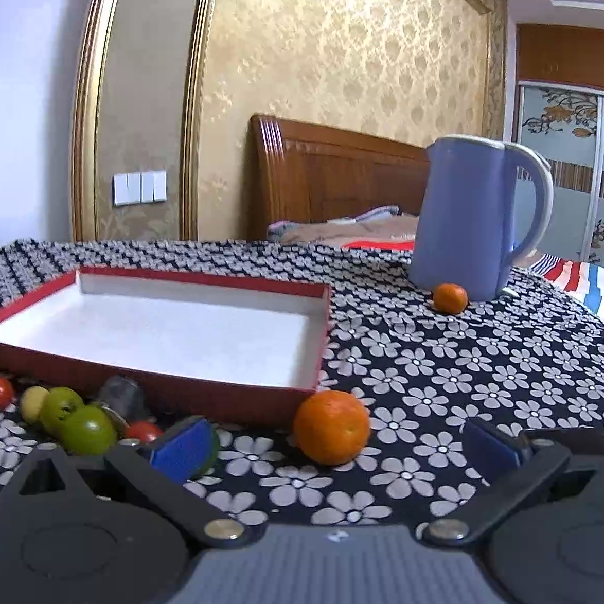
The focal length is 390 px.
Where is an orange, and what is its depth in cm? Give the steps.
Location: (331, 426)
Edge pixels: (306, 457), (356, 398)
Apparent span = √((356 − 306)² + (457 − 398)²) = 77 px
Real span ≈ 4.4 cm
Depth = focal length × real span ÷ apparent span = 390 × 4.4 ÷ 77 = 22.3 cm
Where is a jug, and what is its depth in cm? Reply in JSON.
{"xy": [477, 221], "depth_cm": 49.3}
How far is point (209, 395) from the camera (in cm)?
22.8
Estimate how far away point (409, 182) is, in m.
1.865
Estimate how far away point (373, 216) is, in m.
1.591
